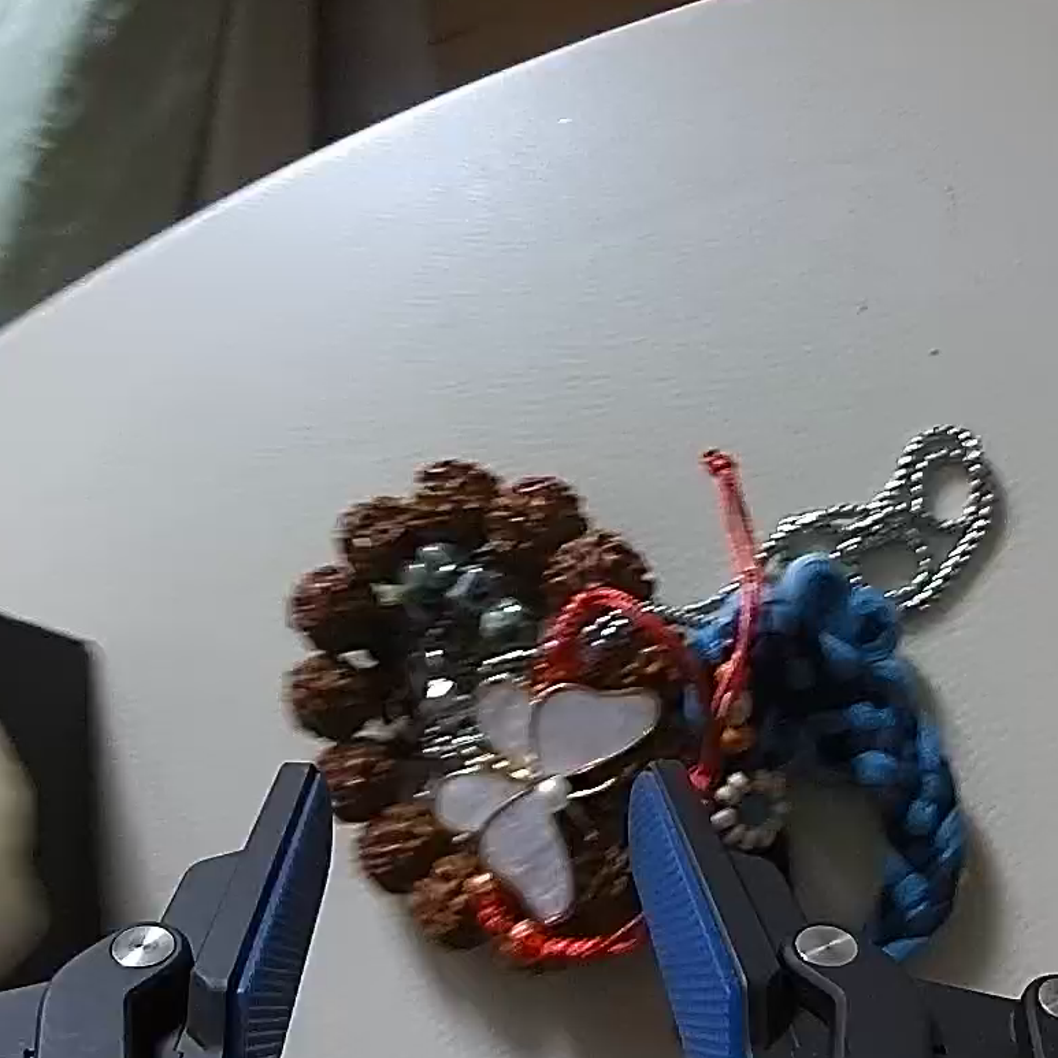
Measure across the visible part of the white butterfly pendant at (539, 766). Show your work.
Physical span ≈ 3.4 cm
Endpoints: (491, 871), (577, 684)
Span in the image = √((577 - 491)² + (871 - 684)²) = 206 px
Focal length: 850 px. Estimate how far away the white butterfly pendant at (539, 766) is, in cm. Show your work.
Distance from the camera = focal length · physical span / span in the image = 850 · 3.4 / 206 = 14.0 cm
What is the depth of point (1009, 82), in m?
0.156
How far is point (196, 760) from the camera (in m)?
0.202
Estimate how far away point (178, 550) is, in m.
0.226
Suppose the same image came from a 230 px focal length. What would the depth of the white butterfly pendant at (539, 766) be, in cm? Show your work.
Distance from the camera = focal length · physical span / span in the image = 230 · 3.4 / 206 = 3.8 cm
